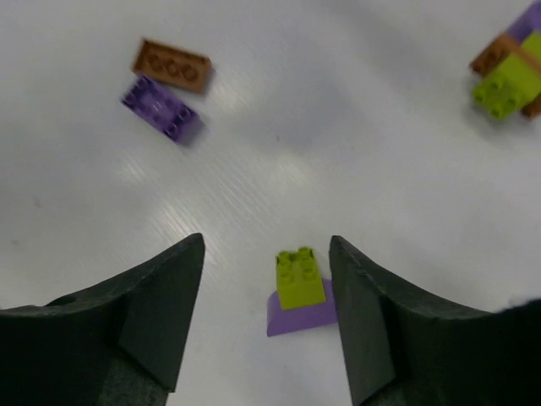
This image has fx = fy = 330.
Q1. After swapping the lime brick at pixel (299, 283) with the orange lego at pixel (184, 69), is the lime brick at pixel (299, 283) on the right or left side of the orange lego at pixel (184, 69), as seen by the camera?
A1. left

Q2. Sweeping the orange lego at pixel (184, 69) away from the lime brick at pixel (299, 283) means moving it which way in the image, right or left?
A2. left

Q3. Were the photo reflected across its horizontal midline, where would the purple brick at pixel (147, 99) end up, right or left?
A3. left

